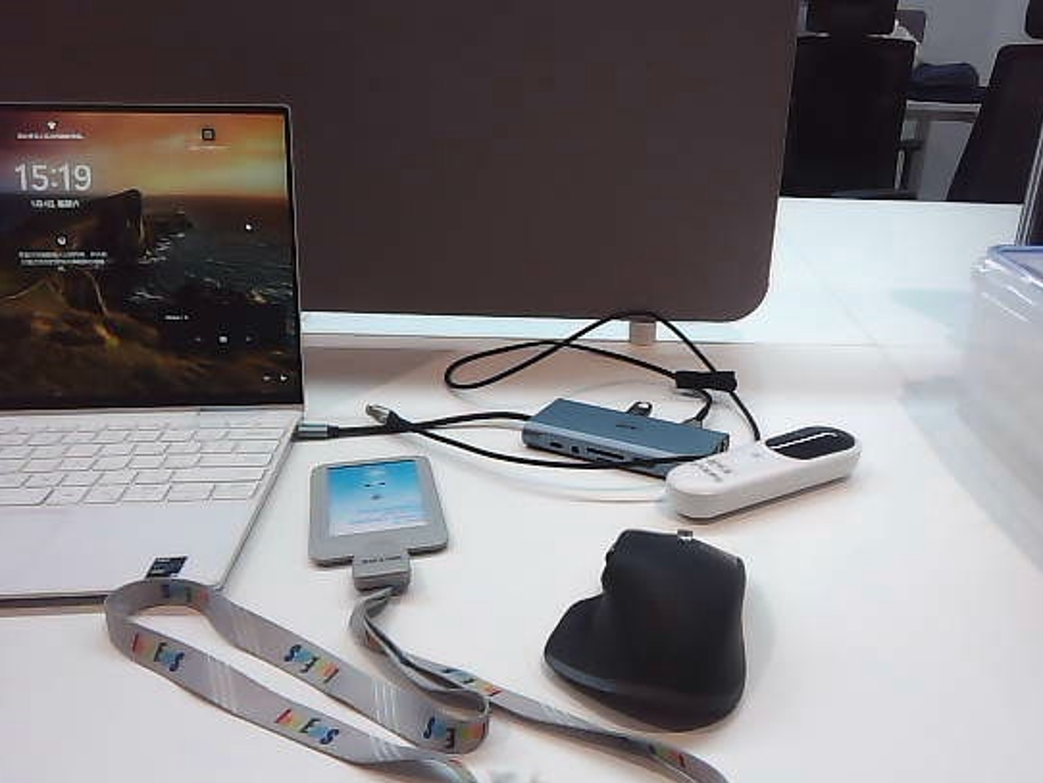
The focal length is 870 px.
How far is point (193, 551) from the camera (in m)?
0.426
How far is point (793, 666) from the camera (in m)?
0.367
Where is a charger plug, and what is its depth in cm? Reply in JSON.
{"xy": [378, 412], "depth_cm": 58.1}
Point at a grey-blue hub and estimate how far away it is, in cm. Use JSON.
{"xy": [622, 435], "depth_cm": 53.7}
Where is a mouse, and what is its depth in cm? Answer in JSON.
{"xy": [653, 624], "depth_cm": 34.2}
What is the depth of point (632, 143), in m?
0.666
